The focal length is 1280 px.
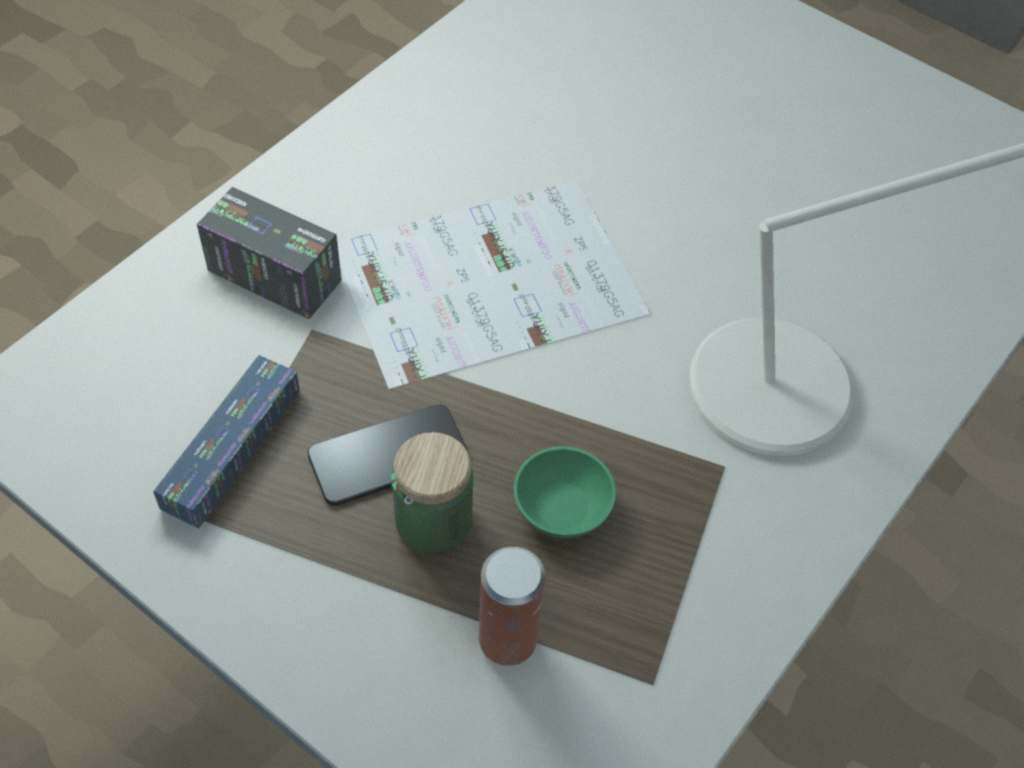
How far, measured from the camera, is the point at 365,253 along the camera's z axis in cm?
142.2

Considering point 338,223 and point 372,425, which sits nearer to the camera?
point 372,425

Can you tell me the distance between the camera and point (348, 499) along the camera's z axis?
1.235 meters

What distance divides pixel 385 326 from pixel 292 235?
0.136 metres

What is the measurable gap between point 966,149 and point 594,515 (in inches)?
27.77

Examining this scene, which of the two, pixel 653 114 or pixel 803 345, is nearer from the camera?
pixel 803 345

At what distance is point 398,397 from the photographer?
4.307 feet

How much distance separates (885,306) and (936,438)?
0.569ft

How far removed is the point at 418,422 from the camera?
128.6cm

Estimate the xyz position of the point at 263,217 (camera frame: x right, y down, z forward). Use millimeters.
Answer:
(-261, -175, 1347)

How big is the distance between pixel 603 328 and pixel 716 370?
0.432ft

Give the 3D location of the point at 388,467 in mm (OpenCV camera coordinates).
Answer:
(-121, 82, 1255)

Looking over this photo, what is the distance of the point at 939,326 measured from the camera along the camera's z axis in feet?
4.577

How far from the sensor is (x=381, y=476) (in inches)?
49.16

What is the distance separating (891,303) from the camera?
141.1 cm

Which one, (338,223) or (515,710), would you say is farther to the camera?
(338,223)

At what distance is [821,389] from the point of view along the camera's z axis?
1318 millimetres
